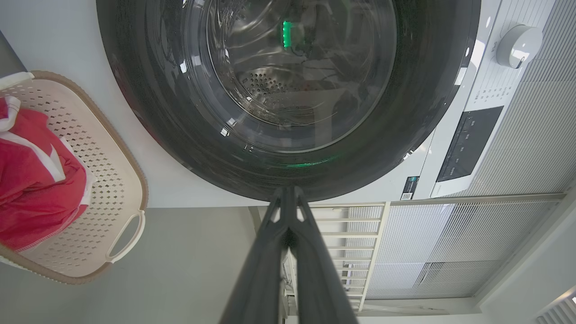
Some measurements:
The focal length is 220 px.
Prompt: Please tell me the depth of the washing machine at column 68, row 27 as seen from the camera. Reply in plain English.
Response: 30.9 centimeters, roughly.

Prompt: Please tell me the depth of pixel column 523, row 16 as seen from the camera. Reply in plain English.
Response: 28.1 centimeters, roughly.

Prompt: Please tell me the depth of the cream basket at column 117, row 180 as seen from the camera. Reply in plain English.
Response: 44.5 centimeters, roughly.

